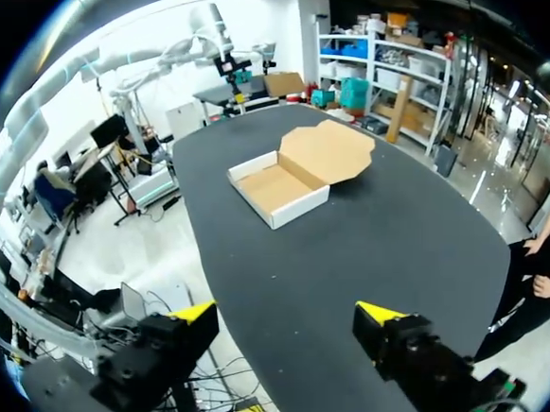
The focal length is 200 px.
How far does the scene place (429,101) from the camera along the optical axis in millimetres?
1681

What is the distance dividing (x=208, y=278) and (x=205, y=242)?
0.271 ft

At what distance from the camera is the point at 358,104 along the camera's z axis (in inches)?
98.78

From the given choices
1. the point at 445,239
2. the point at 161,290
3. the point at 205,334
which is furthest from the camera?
the point at 161,290

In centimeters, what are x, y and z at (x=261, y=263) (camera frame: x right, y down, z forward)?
(-2.3, 9.9, 33.3)

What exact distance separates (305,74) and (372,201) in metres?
3.725

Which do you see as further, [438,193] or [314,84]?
[314,84]

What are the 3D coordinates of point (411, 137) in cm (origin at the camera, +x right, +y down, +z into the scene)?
(206.0, -113.1, 240.1)

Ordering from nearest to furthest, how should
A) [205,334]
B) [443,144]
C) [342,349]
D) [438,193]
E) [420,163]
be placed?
[205,334], [342,349], [438,193], [420,163], [443,144]

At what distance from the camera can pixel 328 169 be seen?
42.5 centimetres

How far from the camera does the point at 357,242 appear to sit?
0.342 meters

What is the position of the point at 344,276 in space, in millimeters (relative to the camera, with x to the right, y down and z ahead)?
(114, 114, 297)

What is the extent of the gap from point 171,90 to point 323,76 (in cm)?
259.7

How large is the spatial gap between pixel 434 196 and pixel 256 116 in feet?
2.720

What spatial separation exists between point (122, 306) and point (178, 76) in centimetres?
319.7

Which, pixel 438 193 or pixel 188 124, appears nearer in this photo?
pixel 438 193

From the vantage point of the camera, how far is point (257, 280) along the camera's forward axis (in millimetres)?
310

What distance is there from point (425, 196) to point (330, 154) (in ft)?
0.926

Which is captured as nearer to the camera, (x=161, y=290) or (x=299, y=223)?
(x=299, y=223)

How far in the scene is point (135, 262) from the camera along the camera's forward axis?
50.32 inches

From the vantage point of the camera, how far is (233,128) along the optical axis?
0.820 metres

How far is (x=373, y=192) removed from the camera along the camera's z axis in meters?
0.437

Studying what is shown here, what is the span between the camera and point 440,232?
330 millimetres
